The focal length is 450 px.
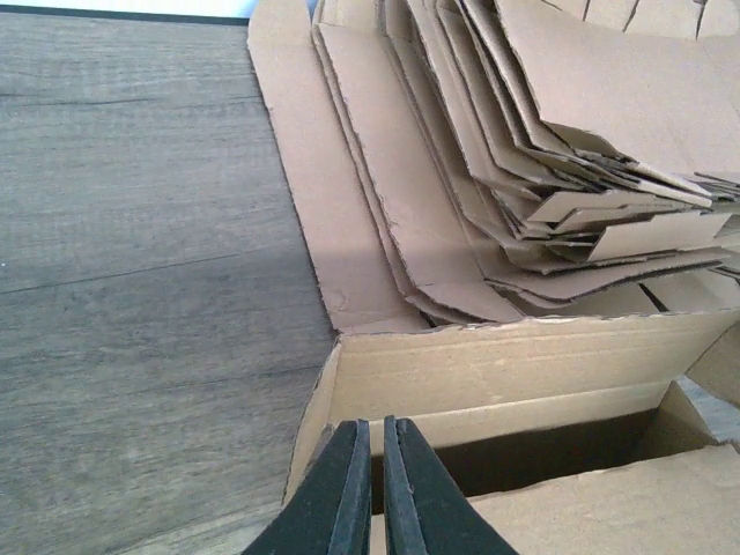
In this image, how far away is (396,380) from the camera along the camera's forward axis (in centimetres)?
15.3

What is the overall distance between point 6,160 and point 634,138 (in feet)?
1.437

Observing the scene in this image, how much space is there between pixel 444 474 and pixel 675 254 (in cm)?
33.4

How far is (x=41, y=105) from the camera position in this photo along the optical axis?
29.3cm

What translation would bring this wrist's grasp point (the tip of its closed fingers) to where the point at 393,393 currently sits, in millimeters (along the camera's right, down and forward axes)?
(6, 4, 61)

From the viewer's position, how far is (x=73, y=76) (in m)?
0.311

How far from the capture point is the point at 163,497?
0.209 meters

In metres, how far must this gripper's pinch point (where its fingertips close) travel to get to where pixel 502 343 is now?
0.077

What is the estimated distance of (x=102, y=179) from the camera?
27.8 cm

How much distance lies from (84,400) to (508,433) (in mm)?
201

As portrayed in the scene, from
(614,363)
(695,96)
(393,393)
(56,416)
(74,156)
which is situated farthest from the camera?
(695,96)

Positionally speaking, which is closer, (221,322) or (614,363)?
(614,363)

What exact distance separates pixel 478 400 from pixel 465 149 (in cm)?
18.3

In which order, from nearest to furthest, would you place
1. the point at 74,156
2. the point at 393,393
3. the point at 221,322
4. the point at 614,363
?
1. the point at 393,393
2. the point at 614,363
3. the point at 221,322
4. the point at 74,156

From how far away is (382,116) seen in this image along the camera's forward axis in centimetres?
34.8

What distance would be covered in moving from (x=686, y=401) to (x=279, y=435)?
7.82 inches

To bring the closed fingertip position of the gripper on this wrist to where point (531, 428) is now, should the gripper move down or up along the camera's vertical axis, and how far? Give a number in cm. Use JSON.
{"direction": "down", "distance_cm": 3.0}

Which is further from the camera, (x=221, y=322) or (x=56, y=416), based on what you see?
(x=221, y=322)

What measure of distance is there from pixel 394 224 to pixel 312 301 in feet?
0.246

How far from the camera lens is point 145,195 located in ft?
0.921

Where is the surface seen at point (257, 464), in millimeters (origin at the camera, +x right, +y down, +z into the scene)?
(-59, 91, 226)

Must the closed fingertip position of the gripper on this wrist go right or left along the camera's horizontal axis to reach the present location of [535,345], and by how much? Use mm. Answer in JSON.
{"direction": "right", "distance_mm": 57}

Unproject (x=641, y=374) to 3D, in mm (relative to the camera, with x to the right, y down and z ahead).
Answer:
(116, 40, 196)

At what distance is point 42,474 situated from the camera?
202 millimetres

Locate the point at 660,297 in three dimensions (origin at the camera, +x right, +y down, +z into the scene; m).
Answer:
(0.213, 0.012, 0.334)

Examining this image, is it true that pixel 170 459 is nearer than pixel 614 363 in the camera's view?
No

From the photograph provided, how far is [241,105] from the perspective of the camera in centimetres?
33.6
